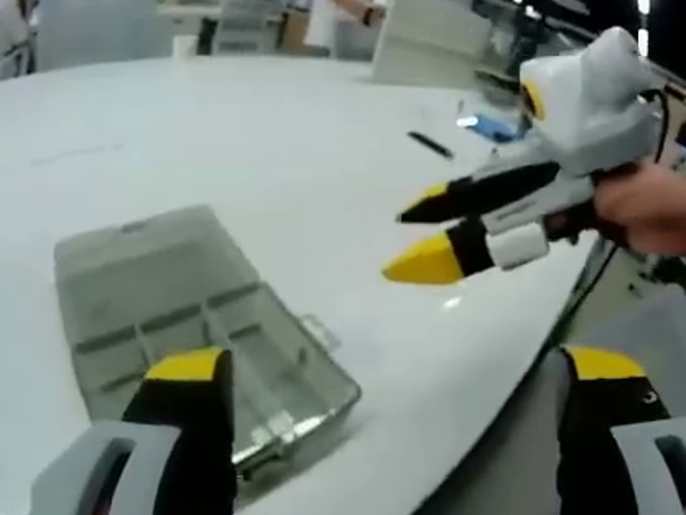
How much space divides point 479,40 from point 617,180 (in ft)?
4.710

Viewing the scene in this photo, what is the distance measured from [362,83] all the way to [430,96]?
0.254 meters

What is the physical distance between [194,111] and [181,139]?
0.129 metres

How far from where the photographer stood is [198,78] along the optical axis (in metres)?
0.751

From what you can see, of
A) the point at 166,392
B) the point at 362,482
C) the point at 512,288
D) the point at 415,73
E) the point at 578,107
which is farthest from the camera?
the point at 415,73

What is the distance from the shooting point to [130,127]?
486 millimetres

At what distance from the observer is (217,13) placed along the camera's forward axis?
2261 mm

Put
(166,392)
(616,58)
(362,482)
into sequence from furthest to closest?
1. (362,482)
2. (616,58)
3. (166,392)

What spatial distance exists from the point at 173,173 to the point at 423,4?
3.319ft

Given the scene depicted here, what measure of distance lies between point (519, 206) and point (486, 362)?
17.9 cm

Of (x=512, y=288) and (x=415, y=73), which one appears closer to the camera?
(x=512, y=288)

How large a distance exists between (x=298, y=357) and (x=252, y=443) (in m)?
0.075

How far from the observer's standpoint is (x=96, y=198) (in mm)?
346

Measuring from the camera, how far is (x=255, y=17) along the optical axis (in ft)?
8.046

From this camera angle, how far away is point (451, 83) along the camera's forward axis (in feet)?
4.198

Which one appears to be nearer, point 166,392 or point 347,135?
point 166,392

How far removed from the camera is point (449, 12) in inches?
39.55

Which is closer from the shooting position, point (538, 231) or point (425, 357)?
point (538, 231)

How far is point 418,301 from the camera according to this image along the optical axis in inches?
13.57

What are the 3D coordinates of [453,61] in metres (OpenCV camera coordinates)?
(0.434, -0.784, 1.195)

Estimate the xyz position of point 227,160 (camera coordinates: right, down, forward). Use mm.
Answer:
(-171, -135, 475)

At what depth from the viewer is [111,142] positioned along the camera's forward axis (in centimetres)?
44.1

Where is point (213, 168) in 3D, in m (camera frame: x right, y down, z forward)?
(-0.183, -0.116, 0.449)
